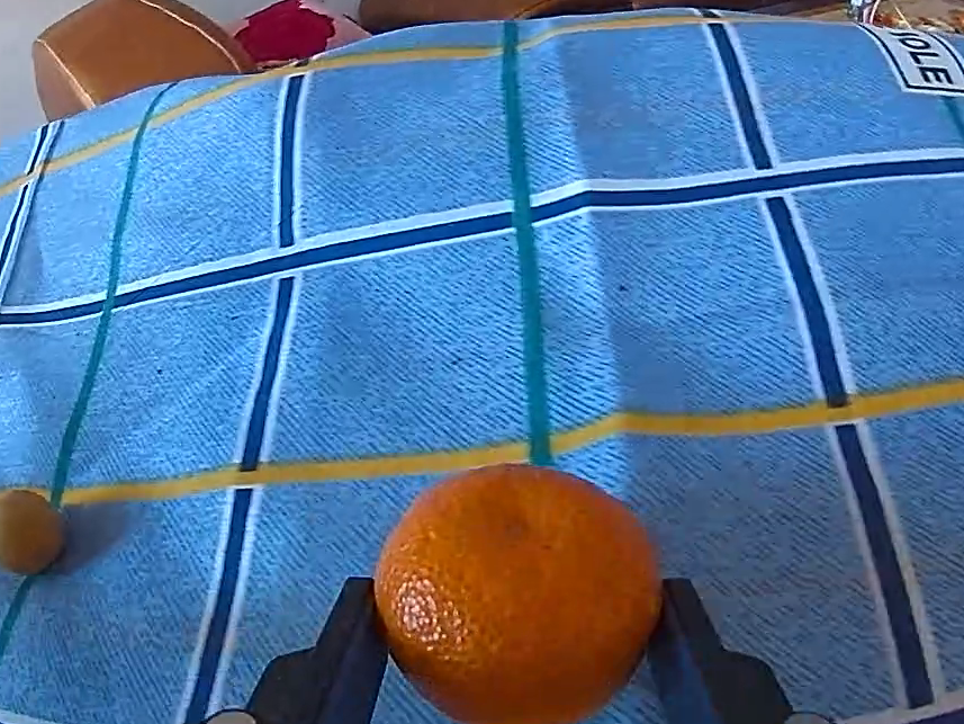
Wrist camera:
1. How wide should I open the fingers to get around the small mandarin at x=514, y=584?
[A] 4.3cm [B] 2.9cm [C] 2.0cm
[A] 4.3cm
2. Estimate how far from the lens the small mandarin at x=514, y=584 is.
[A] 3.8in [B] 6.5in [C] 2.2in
[A] 3.8in
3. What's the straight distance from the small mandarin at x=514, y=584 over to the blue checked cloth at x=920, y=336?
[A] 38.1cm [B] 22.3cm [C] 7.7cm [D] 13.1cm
[D] 13.1cm
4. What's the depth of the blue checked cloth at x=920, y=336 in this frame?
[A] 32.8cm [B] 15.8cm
[B] 15.8cm
